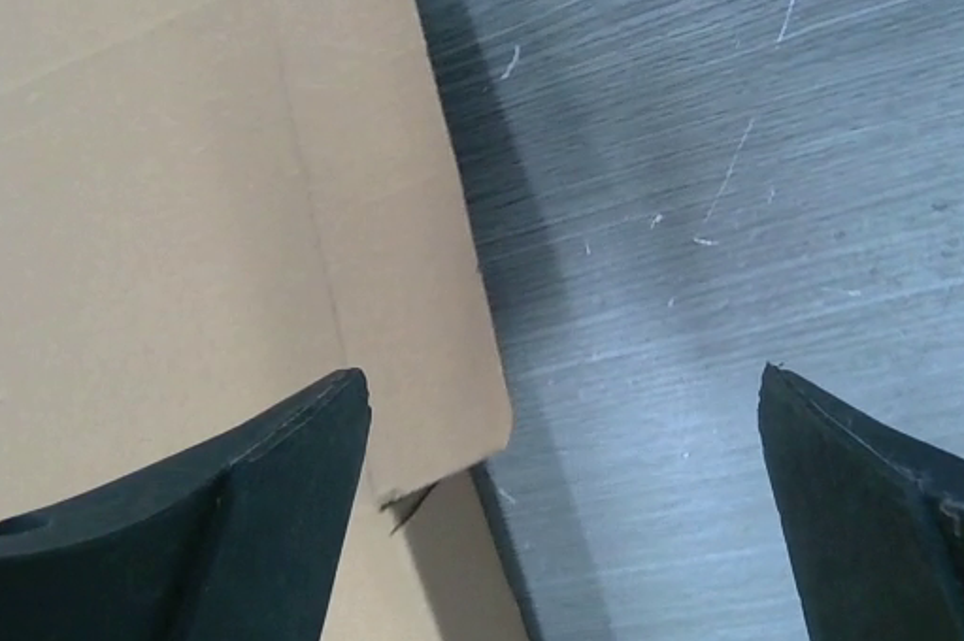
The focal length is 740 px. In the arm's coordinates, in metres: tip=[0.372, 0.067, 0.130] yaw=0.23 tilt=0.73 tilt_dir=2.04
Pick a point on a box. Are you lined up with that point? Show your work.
Box: at (219, 198)
Spot straight below the gripper: (628, 288)
Error right in the picture ≈ -0.137 m
Error up in the picture ≈ 0.032 m
Picture right, in the arm's axes = (cos(yaw), sin(yaw)) = (cos(0.23), sin(0.23)) = (0.974, 0.228)
Picture up, in the arm's axes = (-sin(yaw), cos(yaw)) = (-0.228, 0.974)
Move = error right * picture right + error up * picture up = -0.137 * (0.974, 0.228) + 0.032 * (-0.228, 0.974) = (-0.141, 0.000) m
Target = tip + move = (0.372, 0.067) + (-0.141, 0.000) = (0.231, 0.067) m
Distance to move = sqrt((-0.141)^2 + 0.000^2) = 0.141 m
Lined up (within 0.02 m)? 0.141 >= 0.02, so no
